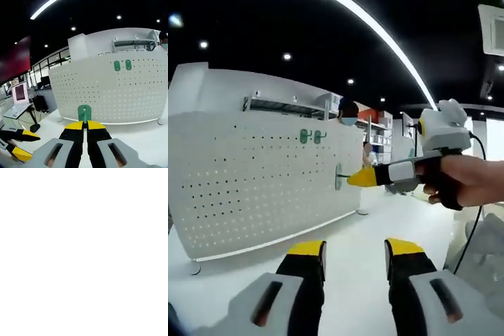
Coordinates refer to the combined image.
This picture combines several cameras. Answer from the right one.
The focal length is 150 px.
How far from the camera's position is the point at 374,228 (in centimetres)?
49.2

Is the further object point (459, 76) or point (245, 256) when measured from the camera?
point (459, 76)

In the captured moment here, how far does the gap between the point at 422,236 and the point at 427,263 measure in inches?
17.91

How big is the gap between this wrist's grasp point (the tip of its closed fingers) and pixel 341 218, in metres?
0.486

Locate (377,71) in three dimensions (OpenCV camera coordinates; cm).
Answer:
(89.1, -227.0, 284.5)

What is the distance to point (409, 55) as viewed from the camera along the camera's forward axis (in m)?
1.984

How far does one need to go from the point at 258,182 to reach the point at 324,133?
259mm

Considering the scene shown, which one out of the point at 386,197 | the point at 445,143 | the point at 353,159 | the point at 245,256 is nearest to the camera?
the point at 445,143

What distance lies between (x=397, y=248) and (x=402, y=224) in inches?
19.84

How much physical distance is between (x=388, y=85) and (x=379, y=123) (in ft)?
5.010

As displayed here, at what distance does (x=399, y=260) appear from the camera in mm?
68

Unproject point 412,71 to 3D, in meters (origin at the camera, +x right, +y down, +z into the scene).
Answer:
(1.351, -1.806, 2.037)

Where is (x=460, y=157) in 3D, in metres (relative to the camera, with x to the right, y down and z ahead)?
(0.149, -0.014, 0.132)

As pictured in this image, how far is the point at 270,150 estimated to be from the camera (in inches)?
14.43

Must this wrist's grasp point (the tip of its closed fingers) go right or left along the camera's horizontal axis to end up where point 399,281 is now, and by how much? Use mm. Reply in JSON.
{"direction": "right", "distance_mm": 18}

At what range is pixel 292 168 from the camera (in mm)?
418

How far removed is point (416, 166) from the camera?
156 millimetres

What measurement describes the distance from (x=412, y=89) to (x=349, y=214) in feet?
13.991

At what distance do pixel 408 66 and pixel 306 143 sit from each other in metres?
2.611

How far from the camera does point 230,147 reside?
11.36 inches

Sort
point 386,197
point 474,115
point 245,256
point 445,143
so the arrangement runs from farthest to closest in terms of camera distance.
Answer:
point 474,115, point 386,197, point 245,256, point 445,143

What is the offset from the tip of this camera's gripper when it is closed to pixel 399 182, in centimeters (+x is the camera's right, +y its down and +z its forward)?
(7.0, -3.4, 5.2)

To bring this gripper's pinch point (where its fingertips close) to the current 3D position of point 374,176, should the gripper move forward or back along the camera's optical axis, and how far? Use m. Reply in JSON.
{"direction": "forward", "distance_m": 0.064}

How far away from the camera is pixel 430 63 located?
2040 mm

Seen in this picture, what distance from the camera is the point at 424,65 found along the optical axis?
7.089 feet

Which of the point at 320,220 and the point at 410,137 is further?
the point at 410,137

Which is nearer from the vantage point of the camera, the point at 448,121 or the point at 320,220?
the point at 448,121
